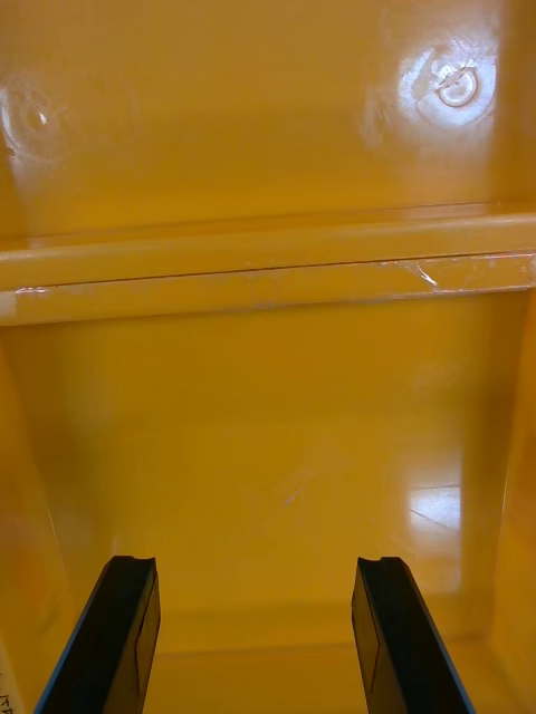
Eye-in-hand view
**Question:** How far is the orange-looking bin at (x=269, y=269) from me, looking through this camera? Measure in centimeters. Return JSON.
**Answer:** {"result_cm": 17.9}

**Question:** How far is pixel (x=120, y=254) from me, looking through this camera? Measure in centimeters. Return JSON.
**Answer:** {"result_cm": 17.6}

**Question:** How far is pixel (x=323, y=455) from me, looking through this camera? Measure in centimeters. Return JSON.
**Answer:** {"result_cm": 27.7}

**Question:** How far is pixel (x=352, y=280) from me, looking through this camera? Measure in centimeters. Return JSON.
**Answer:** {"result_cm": 18.1}

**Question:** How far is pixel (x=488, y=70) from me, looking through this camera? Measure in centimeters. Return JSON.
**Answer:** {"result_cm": 21.5}

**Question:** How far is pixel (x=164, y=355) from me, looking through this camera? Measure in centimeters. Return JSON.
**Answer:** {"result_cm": 25.6}

